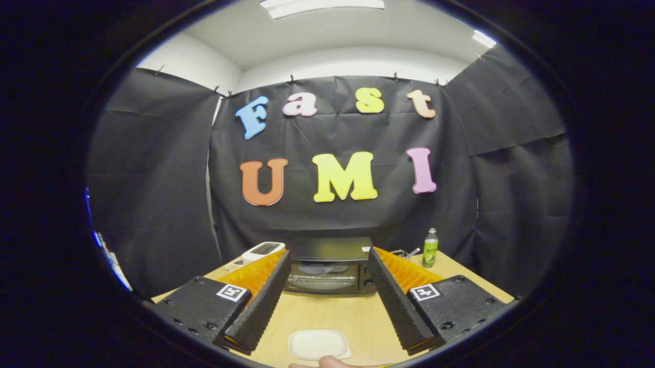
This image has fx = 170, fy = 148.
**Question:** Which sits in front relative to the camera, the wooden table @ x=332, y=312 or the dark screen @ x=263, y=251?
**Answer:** the wooden table

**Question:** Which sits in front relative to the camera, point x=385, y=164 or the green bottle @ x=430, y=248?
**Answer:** the green bottle @ x=430, y=248

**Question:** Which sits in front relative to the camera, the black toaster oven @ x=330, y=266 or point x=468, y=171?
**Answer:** the black toaster oven @ x=330, y=266

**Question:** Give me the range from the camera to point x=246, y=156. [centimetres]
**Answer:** ~97.0 centimetres

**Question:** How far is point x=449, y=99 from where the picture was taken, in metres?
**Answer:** ~0.950 metres

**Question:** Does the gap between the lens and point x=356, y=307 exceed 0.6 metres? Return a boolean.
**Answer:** false

